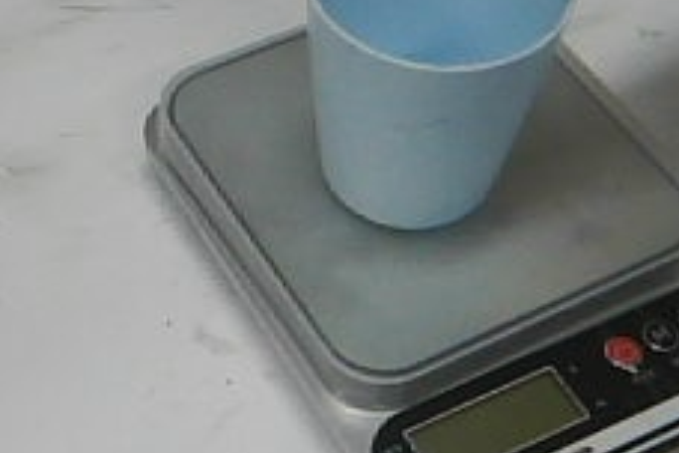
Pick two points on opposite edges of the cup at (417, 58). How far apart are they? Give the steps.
Real size ≈ 6.7 cm
Endpoints: (311, 58), (552, 58)
Size in the image = 552 − 311 = 241 px
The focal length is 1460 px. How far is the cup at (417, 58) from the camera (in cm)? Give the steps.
Distance = focal length × real size ÷ size in the image = 1460 × 6.7 ÷ 241 = 40.6 cm
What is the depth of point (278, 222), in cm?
46.3
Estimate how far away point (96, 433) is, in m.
0.460
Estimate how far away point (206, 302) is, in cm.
49.0
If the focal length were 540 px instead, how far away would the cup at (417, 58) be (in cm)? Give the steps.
Distance = focal length × real size ÷ size in the image = 540 × 6.7 ÷ 241 = 15.0 cm
